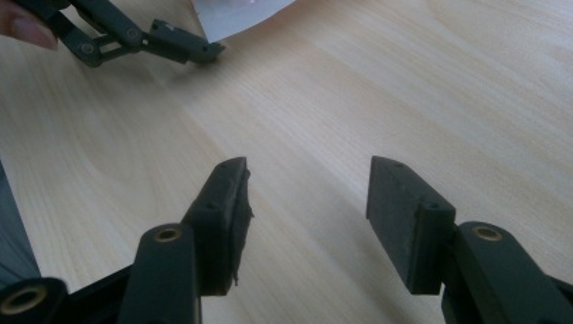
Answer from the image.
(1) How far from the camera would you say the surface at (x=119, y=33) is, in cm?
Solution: around 16.0 centimetres
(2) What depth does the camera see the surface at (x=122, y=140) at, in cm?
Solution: around 18.3 centimetres
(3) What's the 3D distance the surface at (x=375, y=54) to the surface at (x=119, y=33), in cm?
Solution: around 13.9 centimetres
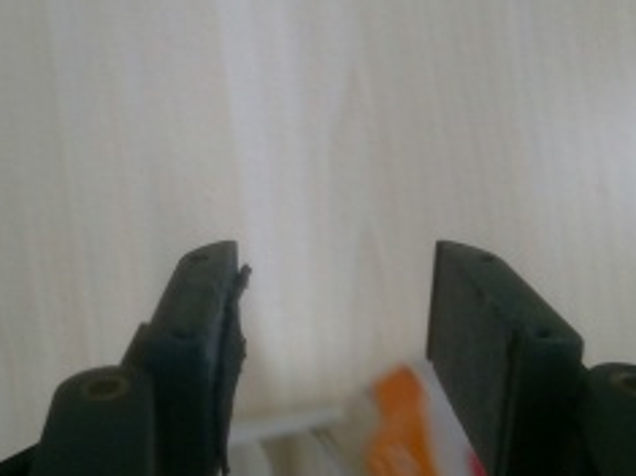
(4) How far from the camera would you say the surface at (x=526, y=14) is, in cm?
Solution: around 35.5 centimetres
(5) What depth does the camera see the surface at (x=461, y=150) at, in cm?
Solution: around 33.8 centimetres
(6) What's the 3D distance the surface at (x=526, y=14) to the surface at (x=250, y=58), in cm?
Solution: around 17.2 centimetres
